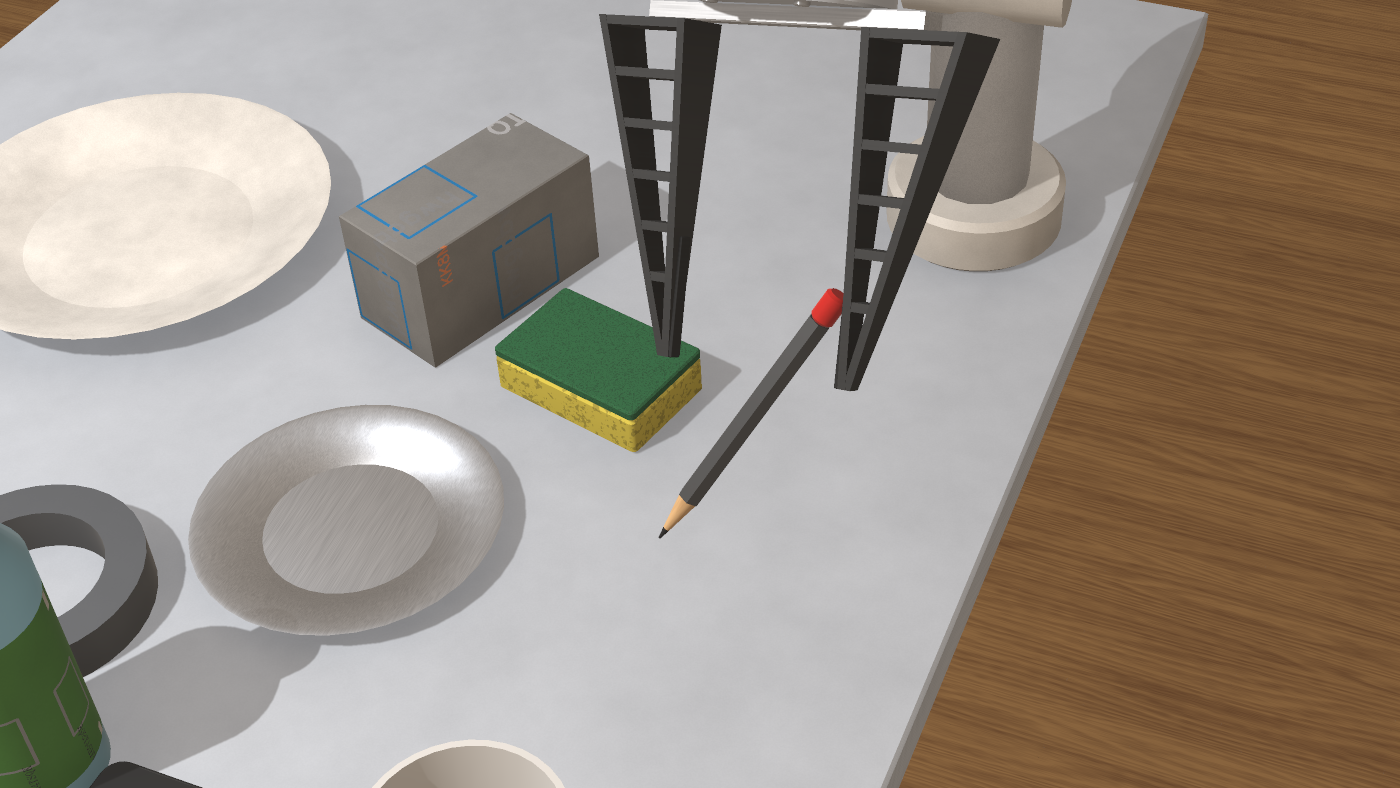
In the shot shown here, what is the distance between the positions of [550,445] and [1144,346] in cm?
146.6

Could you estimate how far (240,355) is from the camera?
1.042m

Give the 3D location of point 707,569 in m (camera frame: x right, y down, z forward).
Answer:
(0.004, 0.086, 0.913)

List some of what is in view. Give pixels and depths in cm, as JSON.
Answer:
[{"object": "pencil", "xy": [757, 405], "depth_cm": 58.4}]

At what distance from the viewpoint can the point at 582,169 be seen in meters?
1.043

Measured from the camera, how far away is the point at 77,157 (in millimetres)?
1169

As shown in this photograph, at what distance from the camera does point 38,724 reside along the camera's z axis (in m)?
0.785

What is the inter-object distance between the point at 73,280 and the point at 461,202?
252mm

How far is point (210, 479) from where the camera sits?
95.2 cm

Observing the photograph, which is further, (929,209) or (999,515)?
(999,515)

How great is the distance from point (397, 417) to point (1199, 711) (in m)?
1.177

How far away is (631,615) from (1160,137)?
507 mm

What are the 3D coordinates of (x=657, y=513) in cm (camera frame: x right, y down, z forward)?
(-2.1, 6.0, 94.1)

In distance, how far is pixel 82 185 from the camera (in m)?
1.158

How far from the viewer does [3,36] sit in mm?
2937

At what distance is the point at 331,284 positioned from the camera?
1085 millimetres

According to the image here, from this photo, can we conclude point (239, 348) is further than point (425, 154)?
No

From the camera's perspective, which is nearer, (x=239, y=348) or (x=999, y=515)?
(x=999, y=515)
